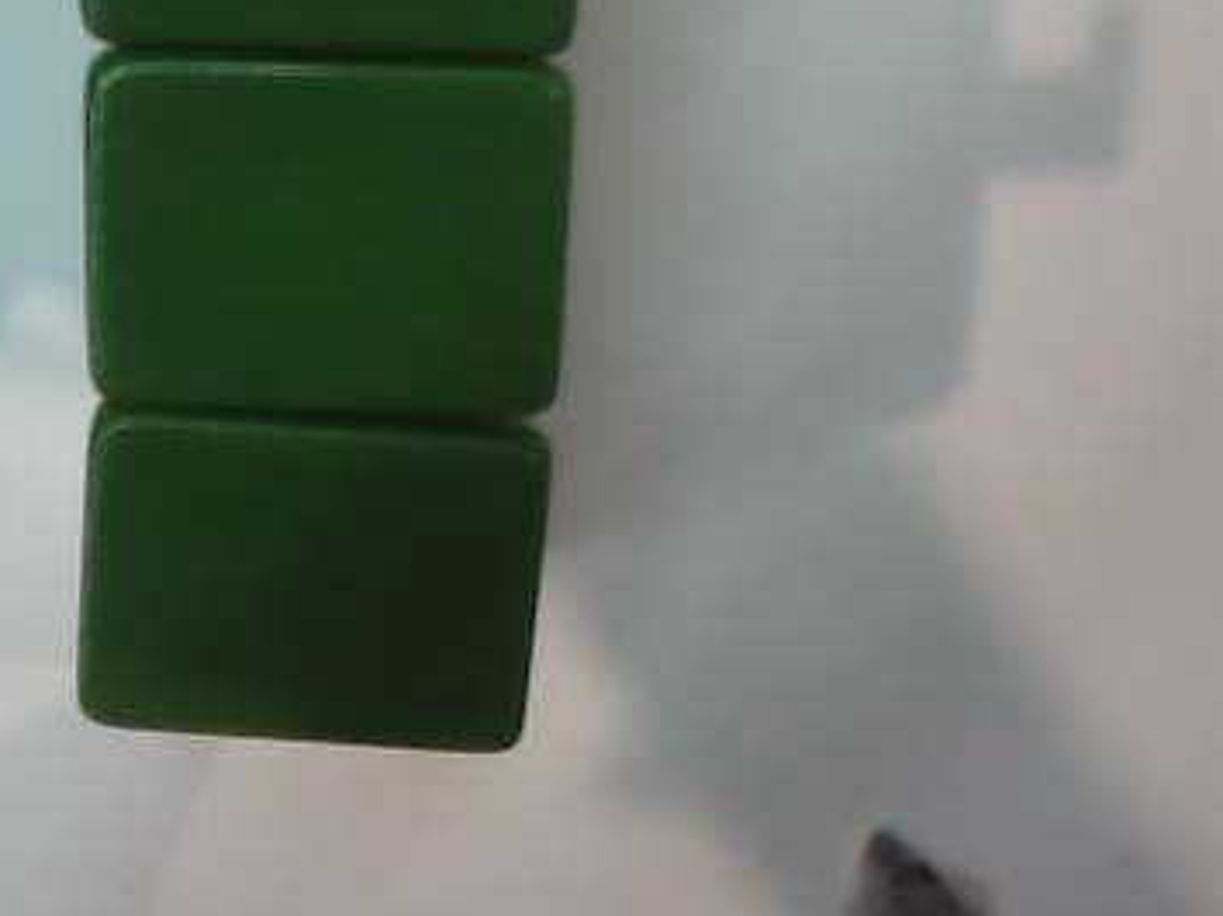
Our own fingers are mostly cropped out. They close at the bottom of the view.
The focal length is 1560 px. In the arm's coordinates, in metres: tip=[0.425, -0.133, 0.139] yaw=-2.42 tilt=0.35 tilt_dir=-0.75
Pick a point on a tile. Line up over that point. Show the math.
Tile: pixel (291, 578)
Where the gripper would land: (362, 569)
Error right in the image ≈ -0.007 m
Error up in the image ≈ 0.000 m
Image right, in the arm's axes = (cos(yaw), sin(yaw)) = (cos(-2.42), sin(-2.42)) = (-0.751, -0.661)
Image up, in the arm's axes = (-sin(yaw), cos(yaw)) = (0.661, -0.751)
Move = error right * image right + error up * image up = -0.007 * (-0.751, -0.661) + 0.000 * (0.661, -0.751) = (0.005, 0.005) m
Goal = tip + move = (0.425, -0.133) + (0.005, 0.005) = (0.430, -0.128) m
Distance to move = sqrt(0.005^2 + 0.005^2) = 0.007 m
Lined up before the move (within 0.02 m)? 0.007 < 0.02, so yes
